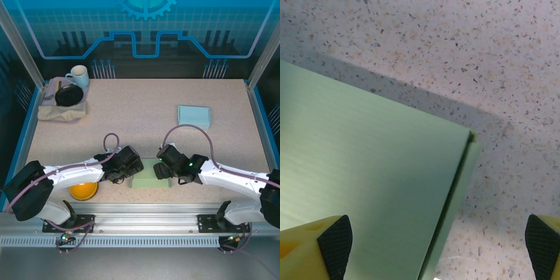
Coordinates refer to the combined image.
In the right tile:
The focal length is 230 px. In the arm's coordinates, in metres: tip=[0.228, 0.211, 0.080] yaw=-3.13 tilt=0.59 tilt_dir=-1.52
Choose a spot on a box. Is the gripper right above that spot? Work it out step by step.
Box: pixel (353, 175)
Spot straight below the gripper: (440, 211)
Error right in the picture ≈ -0.048 m
Error up in the picture ≈ 0.022 m
Picture right, in the arm's axes = (cos(yaw), sin(yaw)) = (cos(-3.13), sin(-3.13)) = (-1.000, -0.012)
Picture up, in the arm's axes = (-sin(yaw), cos(yaw)) = (0.012, -1.000)
Move = error right * picture right + error up * picture up = -0.048 * (-1.000, -0.012) + 0.022 * (0.012, -1.000) = (0.048, -0.021) m
Goal = tip + move = (0.228, 0.211) + (0.048, -0.021) = (0.276, 0.190) m
Distance to move = sqrt(0.048^2 + (-0.021)^2) = 0.052 m
Lined up (within 0.02 m)? 0.052 >= 0.02, so no
